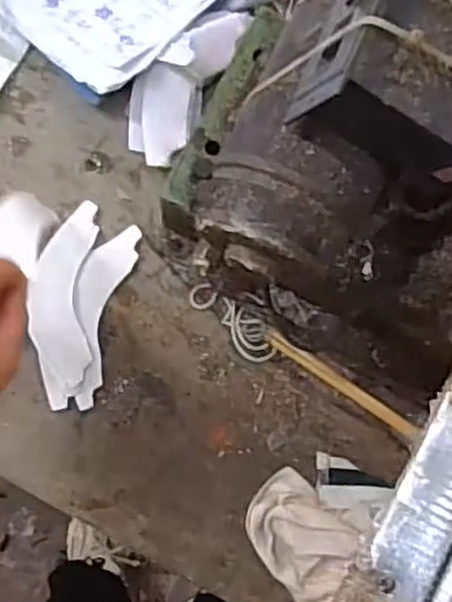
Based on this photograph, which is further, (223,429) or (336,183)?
(223,429)

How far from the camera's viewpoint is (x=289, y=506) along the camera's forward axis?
1.613 ft

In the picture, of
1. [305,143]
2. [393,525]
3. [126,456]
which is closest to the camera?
[393,525]

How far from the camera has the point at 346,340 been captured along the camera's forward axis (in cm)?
51.9

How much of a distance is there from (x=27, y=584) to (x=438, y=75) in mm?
1082

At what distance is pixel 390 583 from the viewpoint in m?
0.30

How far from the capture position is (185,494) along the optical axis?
508 millimetres

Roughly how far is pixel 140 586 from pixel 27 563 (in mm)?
195

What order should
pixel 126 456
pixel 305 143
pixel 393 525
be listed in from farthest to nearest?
pixel 126 456 > pixel 305 143 > pixel 393 525

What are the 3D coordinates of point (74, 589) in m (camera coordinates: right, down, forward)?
(-0.228, 0.436, 1.015)

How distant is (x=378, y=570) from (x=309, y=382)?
225 mm

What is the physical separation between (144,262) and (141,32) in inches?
6.43

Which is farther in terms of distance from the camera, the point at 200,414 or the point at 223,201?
the point at 200,414

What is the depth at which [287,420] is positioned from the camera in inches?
20.26

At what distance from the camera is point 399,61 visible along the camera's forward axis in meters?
0.33

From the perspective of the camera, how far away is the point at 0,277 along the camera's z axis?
393 mm

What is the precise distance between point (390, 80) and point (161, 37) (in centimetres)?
24.3

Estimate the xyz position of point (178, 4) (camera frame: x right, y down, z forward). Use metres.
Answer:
(-0.035, -0.211, 0.525)

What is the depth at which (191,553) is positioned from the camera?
1.598ft

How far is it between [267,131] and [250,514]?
0.887 ft

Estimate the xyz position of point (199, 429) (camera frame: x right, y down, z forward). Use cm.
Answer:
(-2.0, 9.5, 51.1)

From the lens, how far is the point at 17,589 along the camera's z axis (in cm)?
113.4
